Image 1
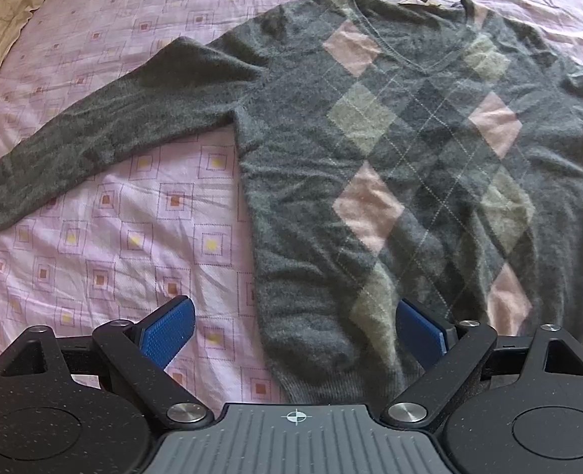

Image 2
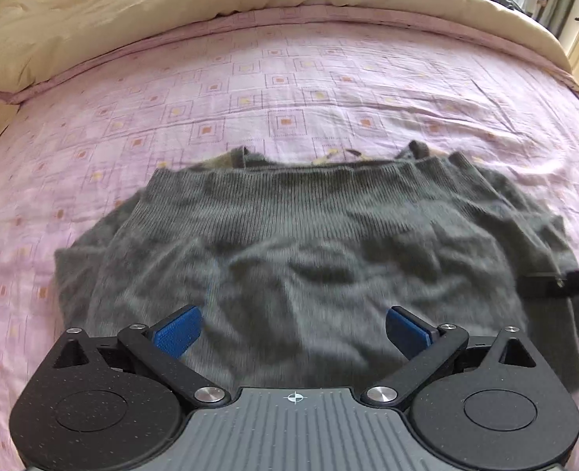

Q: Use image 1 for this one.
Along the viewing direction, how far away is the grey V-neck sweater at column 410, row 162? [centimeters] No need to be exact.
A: About 35 cm from the camera.
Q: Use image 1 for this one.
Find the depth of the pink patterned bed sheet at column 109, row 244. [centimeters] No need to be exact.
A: The depth is 35 cm.
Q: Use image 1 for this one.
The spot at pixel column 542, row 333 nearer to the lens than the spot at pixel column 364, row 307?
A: Yes
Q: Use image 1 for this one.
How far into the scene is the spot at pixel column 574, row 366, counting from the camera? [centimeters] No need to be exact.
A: It's 7 cm away.
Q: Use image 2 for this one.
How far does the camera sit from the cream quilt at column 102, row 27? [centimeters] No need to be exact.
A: Close to 35 cm.
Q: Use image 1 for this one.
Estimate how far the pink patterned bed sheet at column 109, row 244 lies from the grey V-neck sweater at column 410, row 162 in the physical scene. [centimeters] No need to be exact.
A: approx 31 cm
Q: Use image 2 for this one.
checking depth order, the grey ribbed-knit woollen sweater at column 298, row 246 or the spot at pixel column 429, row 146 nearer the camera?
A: It's the grey ribbed-knit woollen sweater at column 298, row 246.
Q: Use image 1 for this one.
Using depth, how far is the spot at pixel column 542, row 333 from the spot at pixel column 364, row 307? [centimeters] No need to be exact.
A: Around 23 cm, point to point.
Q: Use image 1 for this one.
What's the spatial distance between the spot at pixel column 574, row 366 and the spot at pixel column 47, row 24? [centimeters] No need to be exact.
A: Around 75 cm, point to point.
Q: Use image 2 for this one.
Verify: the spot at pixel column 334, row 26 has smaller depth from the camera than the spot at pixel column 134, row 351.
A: No
